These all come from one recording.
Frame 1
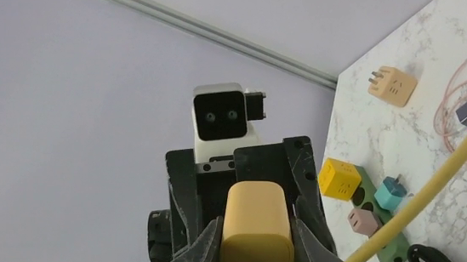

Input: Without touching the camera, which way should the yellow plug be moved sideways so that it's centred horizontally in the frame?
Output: left
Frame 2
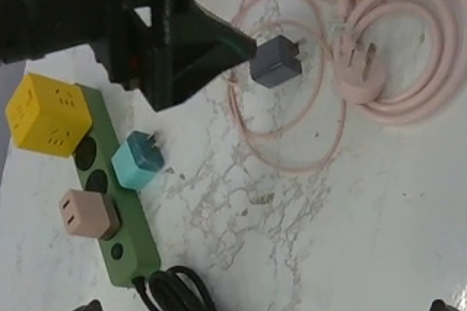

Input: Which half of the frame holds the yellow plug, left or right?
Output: left
